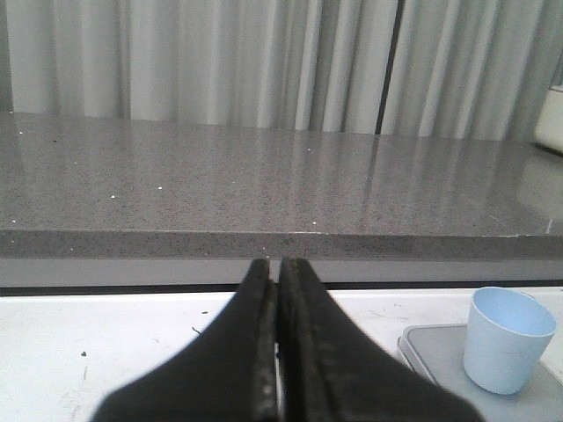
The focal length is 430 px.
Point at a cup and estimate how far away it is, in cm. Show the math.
Position in the image: (501, 338)
Edge pixels: (497, 393), (518, 292)
Size in pixels = sqrt((518 - 497)^2 + (393 - 292)^2) = 103 px
Physical size ≈ 10.1 cm
Distance = focal length * physical size / size in pixels = 430 * 10.1 / 103 = 42.2 cm
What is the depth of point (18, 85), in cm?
107.7
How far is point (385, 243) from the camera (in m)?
0.62
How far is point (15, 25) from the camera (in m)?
1.02
